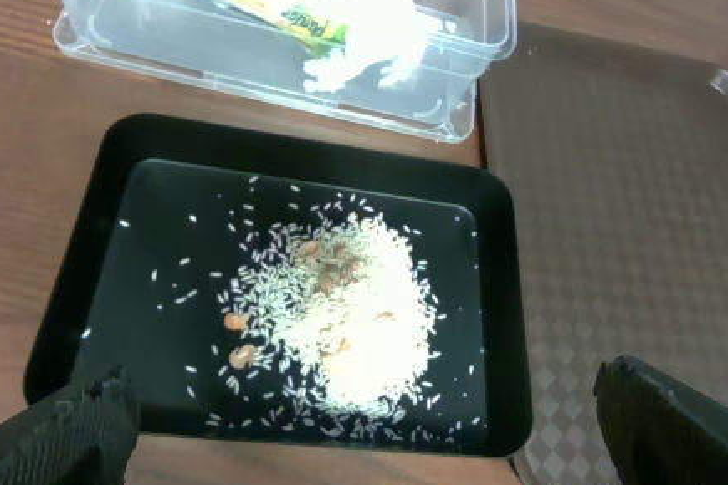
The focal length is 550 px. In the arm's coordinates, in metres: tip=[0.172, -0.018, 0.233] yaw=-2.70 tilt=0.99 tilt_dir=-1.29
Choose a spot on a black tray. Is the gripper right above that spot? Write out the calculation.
Black tray: pixel (178, 164)
Spot straight below the gripper: (254, 463)
Error right in the picture: about -0.071 m
Error up in the picture: about 0.183 m
Picture right, in the arm's axes = (cos(yaw), sin(yaw)) = (cos(-2.70), sin(-2.70)) = (-0.904, -0.427)
Picture up, in the arm's axes = (-sin(yaw), cos(yaw)) = (0.427, -0.904)
Move = error right * picture right + error up * picture up = -0.071 * (-0.904, -0.427) + 0.183 * (0.427, -0.904) = (0.142, -0.135) m
Target = tip + move = (0.172, -0.018) + (0.142, -0.135) = (0.314, -0.153) m
Length of the move = sqrt(0.142^2 + (-0.135)^2) = 0.196 m
Lined up (within 0.02 m)? 0.196 >= 0.02, so no
